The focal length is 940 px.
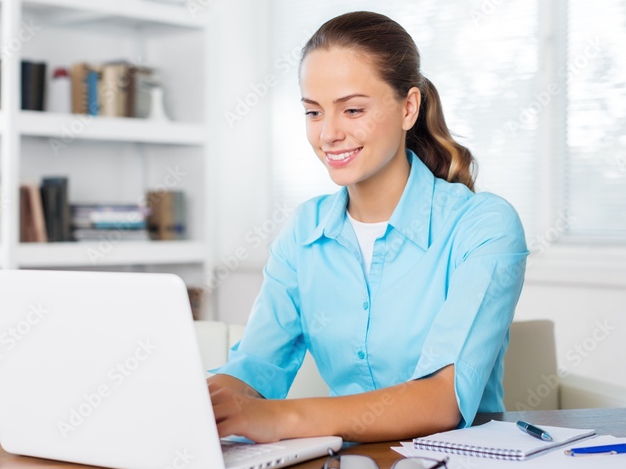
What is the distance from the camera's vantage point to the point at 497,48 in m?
3.62

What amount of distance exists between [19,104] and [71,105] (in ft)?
0.99

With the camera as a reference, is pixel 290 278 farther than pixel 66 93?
No

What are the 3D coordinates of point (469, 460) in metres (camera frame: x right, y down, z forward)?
(0.19, 0.27, 1.12)

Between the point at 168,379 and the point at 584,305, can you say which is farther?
the point at 584,305

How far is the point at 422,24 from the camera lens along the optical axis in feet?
12.8

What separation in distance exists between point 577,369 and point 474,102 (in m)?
1.12

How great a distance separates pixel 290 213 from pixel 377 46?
112 inches

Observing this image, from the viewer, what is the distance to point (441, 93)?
3820 millimetres

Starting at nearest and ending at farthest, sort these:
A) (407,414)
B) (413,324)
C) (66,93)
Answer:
(407,414) < (413,324) < (66,93)

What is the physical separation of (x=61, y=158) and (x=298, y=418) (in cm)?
313

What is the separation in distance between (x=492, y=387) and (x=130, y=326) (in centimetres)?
85

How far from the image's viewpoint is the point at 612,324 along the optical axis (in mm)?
3116

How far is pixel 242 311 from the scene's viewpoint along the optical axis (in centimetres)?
453

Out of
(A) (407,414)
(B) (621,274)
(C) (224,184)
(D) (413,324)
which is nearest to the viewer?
(A) (407,414)

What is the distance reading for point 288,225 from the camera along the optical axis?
187 centimetres

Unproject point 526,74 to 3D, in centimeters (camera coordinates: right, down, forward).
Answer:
(79, -59, 351)

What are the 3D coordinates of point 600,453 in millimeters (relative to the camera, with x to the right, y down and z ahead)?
(350, 266, 1141)

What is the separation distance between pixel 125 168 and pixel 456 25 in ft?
5.43

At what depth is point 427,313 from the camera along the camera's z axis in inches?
63.9

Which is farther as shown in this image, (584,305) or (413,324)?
(584,305)

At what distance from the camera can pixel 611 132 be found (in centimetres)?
324

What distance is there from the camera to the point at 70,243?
12.3 feet
